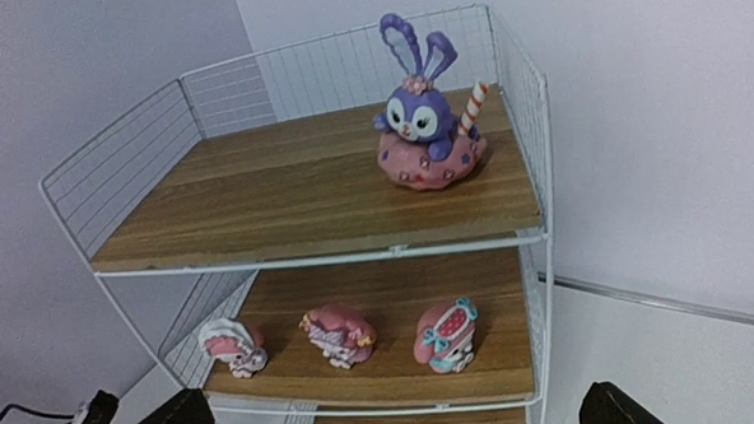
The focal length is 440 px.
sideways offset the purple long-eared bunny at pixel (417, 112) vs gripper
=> right: 11 millimeters
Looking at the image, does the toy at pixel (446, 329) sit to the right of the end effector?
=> yes
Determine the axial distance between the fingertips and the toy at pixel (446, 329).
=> ~157 millimeters
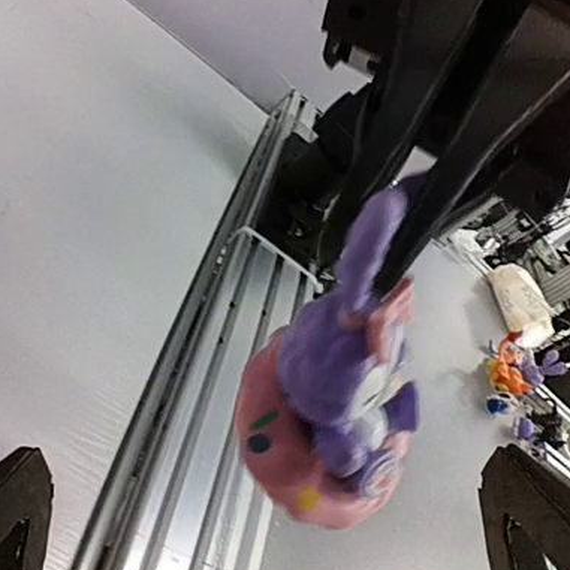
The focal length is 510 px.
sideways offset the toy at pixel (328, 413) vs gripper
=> right: 13 millimeters
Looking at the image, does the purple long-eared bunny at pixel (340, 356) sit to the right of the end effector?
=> yes
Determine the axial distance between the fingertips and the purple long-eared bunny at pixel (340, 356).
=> ~21 millimeters
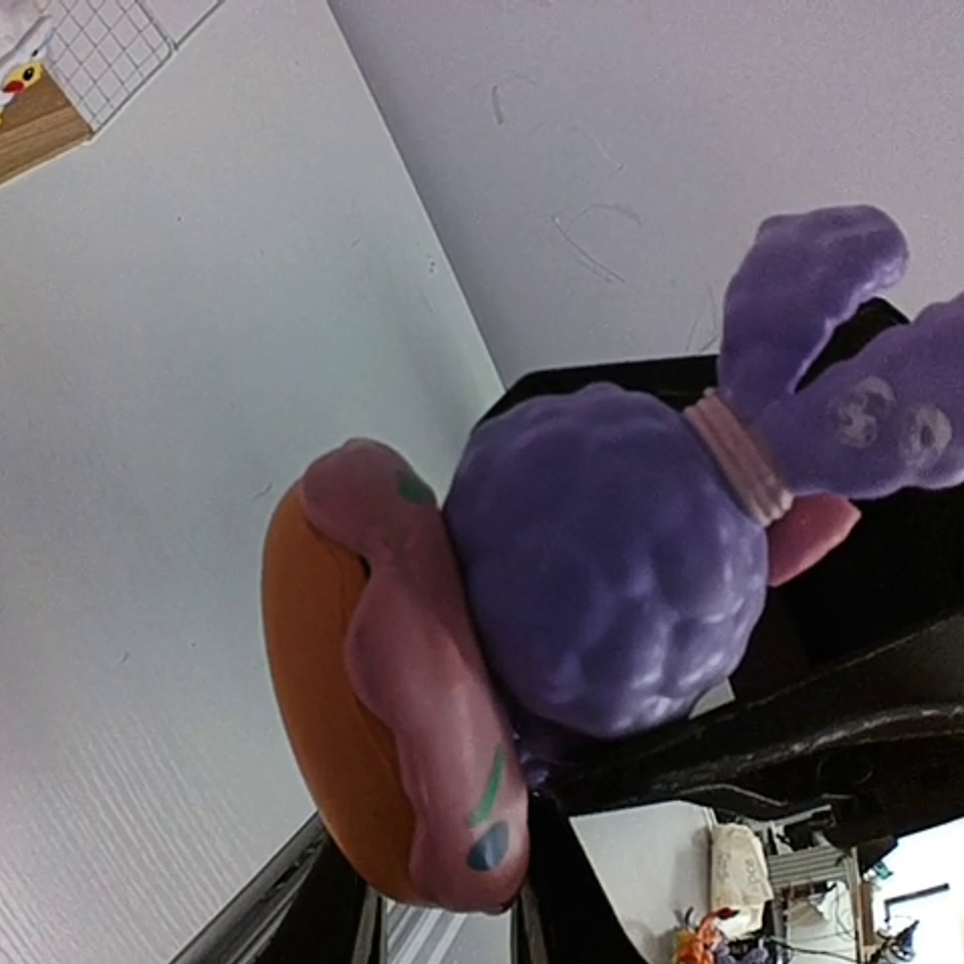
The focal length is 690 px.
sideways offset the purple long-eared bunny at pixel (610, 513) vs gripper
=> right: 17 millimeters
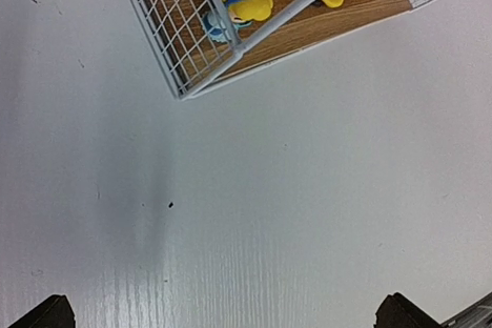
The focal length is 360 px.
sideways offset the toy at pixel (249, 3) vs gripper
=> right: 13 millimeters
